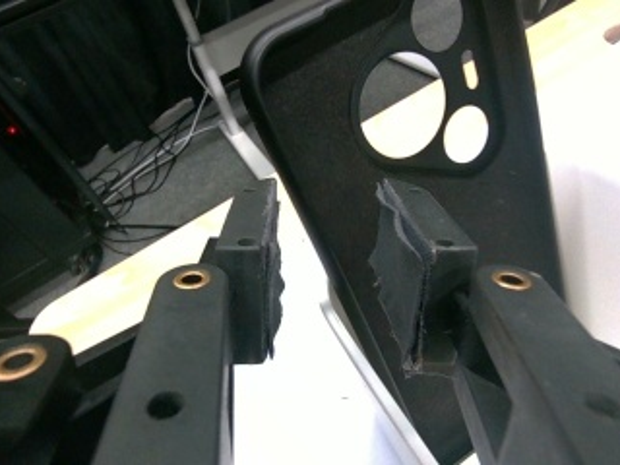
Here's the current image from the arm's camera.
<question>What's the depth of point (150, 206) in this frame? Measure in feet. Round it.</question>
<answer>5 ft or so.</answer>
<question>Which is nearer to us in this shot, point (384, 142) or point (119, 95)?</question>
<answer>It's point (384, 142).</answer>
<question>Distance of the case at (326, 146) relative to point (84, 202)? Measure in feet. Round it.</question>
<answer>roughly 5 ft</answer>
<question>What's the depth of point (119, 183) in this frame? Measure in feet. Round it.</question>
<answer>I'd estimate 6 ft.</answer>
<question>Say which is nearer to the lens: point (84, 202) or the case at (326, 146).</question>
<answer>the case at (326, 146)</answer>
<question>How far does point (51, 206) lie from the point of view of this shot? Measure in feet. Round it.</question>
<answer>Close to 4 ft.</answer>
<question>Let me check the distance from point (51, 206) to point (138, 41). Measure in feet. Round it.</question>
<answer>About 3 ft apart.</answer>
